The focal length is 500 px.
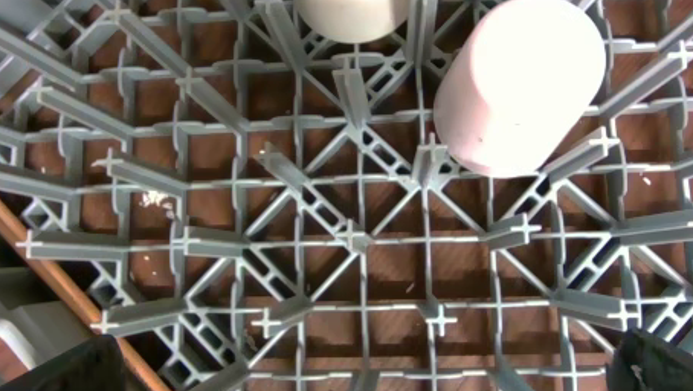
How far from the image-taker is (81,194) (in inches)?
12.70

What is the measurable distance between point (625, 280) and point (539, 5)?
167mm

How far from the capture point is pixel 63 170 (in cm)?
33.2

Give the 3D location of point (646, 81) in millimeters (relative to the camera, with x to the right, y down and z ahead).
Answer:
(148, -56, 239)

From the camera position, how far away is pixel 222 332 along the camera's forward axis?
29.3 cm

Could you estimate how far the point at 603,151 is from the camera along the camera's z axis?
0.782 feet

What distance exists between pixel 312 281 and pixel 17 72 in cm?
24.8

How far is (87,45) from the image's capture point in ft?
1.090

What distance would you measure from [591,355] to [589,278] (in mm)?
45

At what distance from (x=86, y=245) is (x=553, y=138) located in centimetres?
24.6

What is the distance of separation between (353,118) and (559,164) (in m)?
0.116

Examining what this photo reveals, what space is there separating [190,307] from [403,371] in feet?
0.429

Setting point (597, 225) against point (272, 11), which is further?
point (597, 225)

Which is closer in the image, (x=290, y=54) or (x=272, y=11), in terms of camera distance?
(x=272, y=11)

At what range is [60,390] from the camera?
79mm

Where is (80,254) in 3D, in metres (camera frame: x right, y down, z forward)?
(-0.142, 0.031, 0.267)

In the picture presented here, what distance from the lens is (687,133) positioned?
0.948ft

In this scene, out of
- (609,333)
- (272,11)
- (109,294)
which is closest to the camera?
(272,11)

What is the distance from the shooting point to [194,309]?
294 millimetres

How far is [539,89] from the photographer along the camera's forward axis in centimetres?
20.1

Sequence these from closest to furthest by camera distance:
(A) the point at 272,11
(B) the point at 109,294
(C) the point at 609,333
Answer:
1. (A) the point at 272,11
2. (C) the point at 609,333
3. (B) the point at 109,294

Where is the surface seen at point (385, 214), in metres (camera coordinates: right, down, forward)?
(0.024, 0.011, 0.298)
